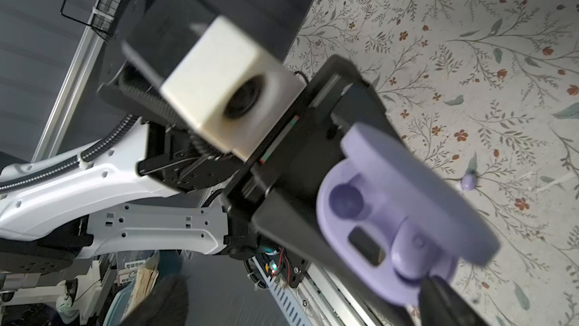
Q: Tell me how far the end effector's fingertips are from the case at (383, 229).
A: 0.040 m.
